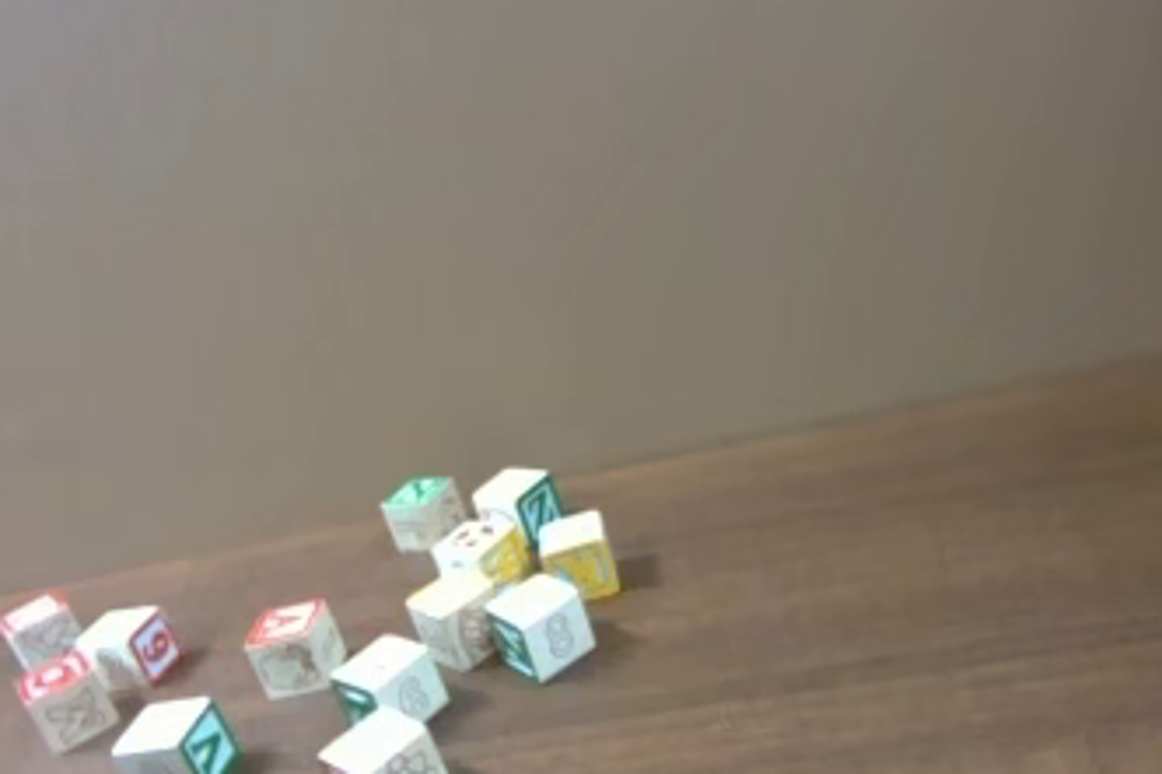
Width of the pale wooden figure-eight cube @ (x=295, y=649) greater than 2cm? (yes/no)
yes
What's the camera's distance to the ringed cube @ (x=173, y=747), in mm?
around 437mm
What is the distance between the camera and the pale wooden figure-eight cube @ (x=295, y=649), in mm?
around 496mm
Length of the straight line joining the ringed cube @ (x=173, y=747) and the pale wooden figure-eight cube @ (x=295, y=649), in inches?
around 2.8in
